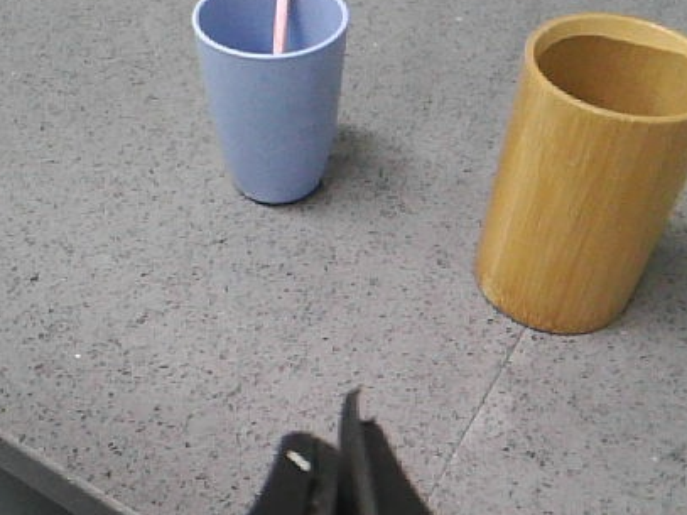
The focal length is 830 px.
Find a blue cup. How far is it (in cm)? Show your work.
Position in the image: (274, 103)
Endpoints: (205, 82), (337, 98)
Span in pixels = sqrt((337 - 205)**2 + (98 - 82)**2) = 133 px
Actual span ~ 6.9 cm
Depth = focal length * actual span / span in pixels = 830 * 6.9 / 133 = 43.1 cm
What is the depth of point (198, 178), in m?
0.495
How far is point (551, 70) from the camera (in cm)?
37.9
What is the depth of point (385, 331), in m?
0.415
